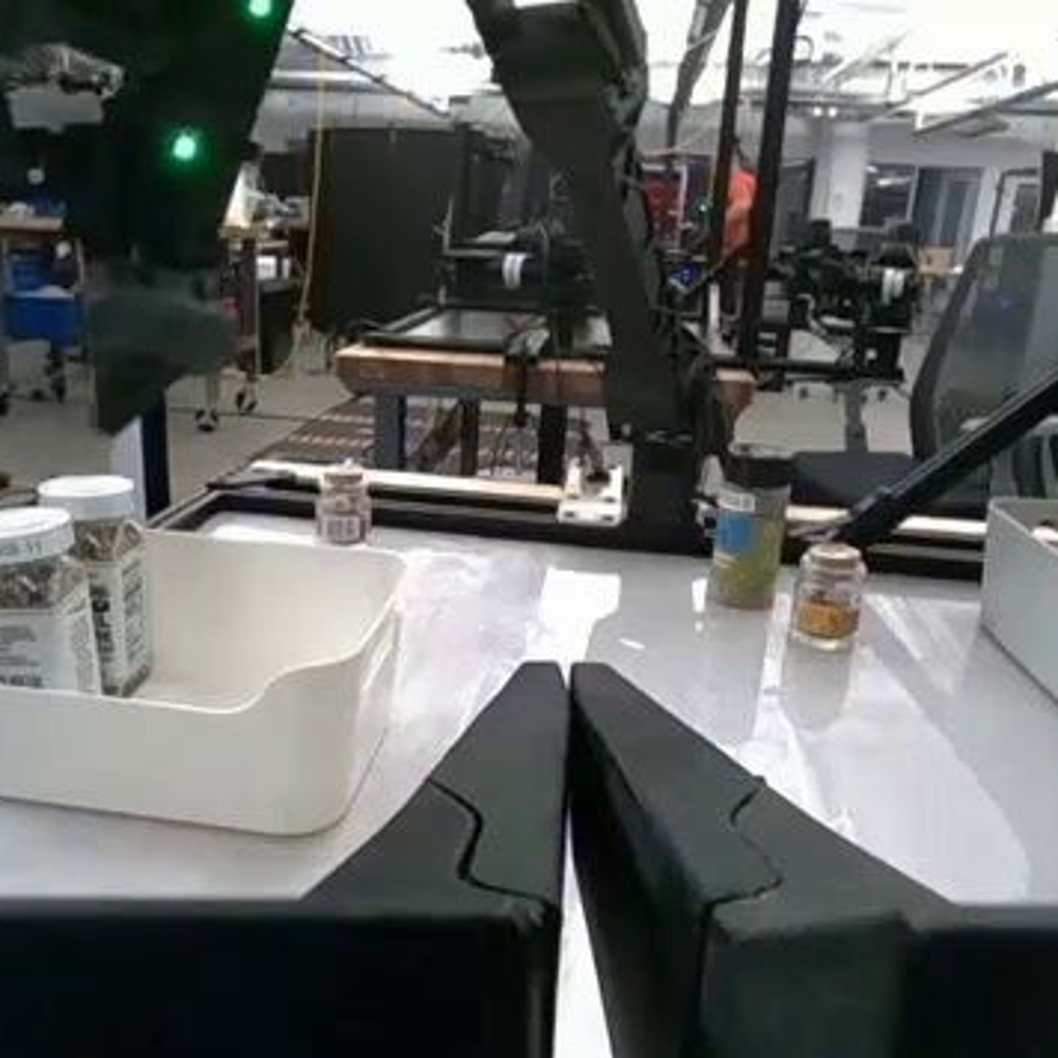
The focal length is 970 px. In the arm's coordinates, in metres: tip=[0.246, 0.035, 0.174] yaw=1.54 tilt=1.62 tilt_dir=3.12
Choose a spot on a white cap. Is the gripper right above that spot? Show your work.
White cap: pixel (13, 536)
Going straight down, the gripper lands: below the picture
Offset right in the picture ≈ -0.197 m
Offset up in the picture ≈ 0.262 m
Picture right, in the arm's axes = (cos(yaw), sin(yaw)) = (cos(1.54), sin(1.54)) = (0.031, 1.000)
Picture up, in the arm's axes = (-sin(yaw), cos(yaw)) = (-1.000, 0.031)
Move = offset right × picture right + offset up × picture up = -0.197 × (0.031, 1.000) + 0.262 × (-1.000, 0.031) = (-0.268, -0.189) m
New position = tip + move = (0.246, 0.035) + (-0.268, -0.189) = (-0.022, -0.154) m
Distance to move = √((-0.268)² + (-0.189)²) = 0.328 m
Lined up (within 0.02 m)? 0.328 ≥ 0.02, so no
